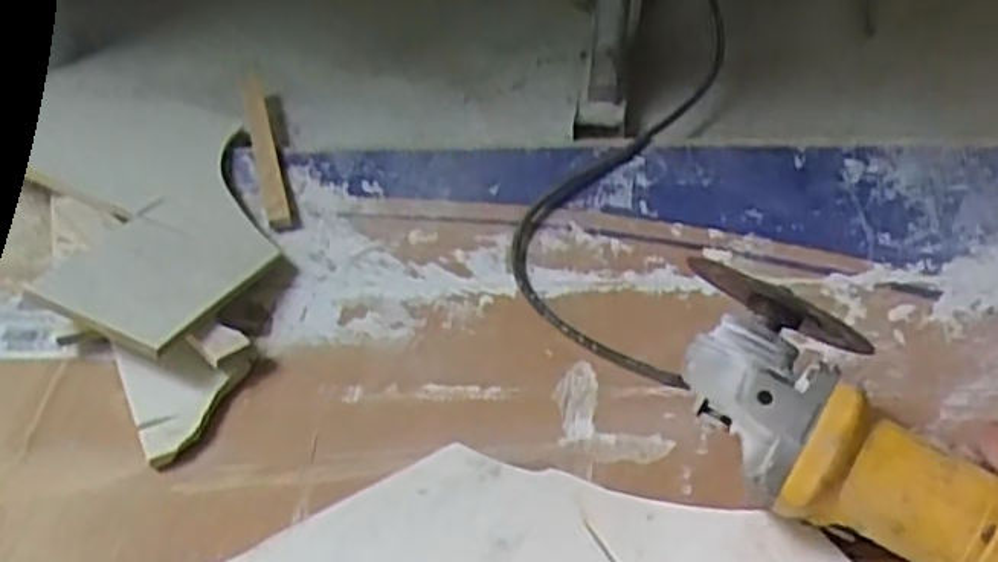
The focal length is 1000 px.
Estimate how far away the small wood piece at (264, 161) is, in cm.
75.9
